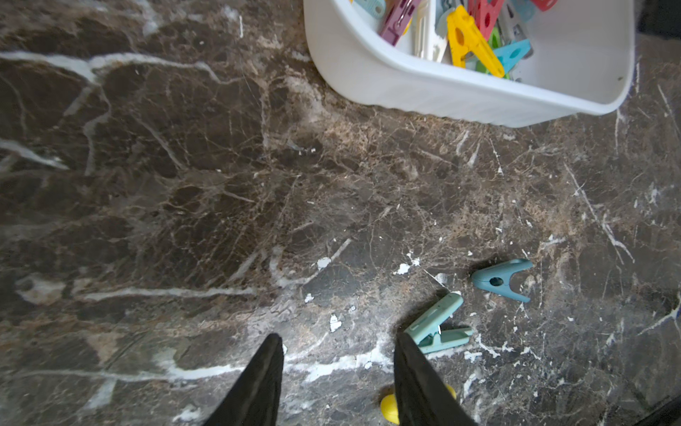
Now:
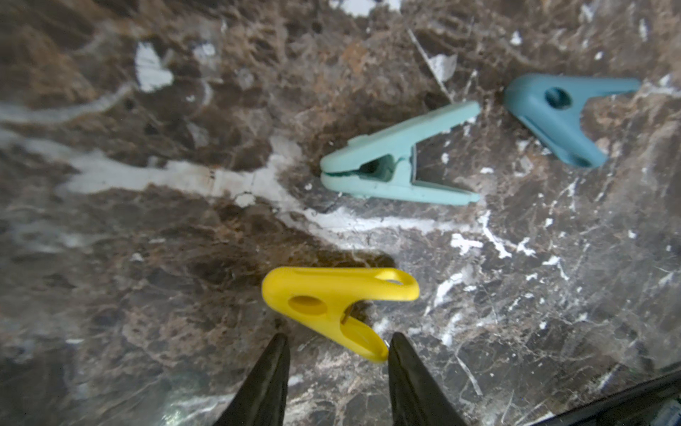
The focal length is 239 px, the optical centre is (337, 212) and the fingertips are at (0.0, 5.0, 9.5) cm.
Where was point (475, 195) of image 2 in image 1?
[471, 330]
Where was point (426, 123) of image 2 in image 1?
[442, 314]
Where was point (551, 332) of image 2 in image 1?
[543, 398]
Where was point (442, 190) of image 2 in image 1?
[456, 339]
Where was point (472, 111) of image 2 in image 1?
[460, 302]
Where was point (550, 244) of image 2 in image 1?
[520, 340]
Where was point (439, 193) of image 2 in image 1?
[455, 341]
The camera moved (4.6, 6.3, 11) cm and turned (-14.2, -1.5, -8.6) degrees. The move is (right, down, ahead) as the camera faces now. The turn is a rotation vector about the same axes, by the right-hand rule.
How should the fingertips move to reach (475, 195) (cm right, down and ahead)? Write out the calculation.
Same point in image 1: (471, 330)
Lens distortion: small, but non-square pixels can throw off triangulation
Depth ≈ 10.1 cm
Right of the camera = (x - centre x) * depth / focal length = (475 - 337) * 10.1 / 239 = 5.8 cm
Down from the camera = (y - centre y) * depth / focal length = (195 - 212) * 10.1 / 239 = -0.7 cm
From the fingertips = (right, down, depth) - fingertips = (5.8, -0.7, 10.1) - (0.0, 5.0, 9.5) = (5.8, -5.7, 0.6) cm
Would closing now pinch that exact spot? no
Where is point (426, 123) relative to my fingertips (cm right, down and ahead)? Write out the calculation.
Same point in image 1: (442, 314)
Lens distortion: small, but non-square pixels can throw off triangulation
Depth ≈ 7.6 cm
Right of the camera = (x - centre x) * depth / focal length = (426 - 337) * 7.6 / 239 = 2.8 cm
Down from the camera = (y - centre y) * depth / focal length = (123 - 212) * 7.6 / 239 = -2.8 cm
From the fingertips = (right, down, depth) - fingertips = (2.8, -2.8, 7.6) - (0.0, 5.0, 9.5) = (2.8, -7.8, -1.9) cm
Would closing now pinch that exact spot? no
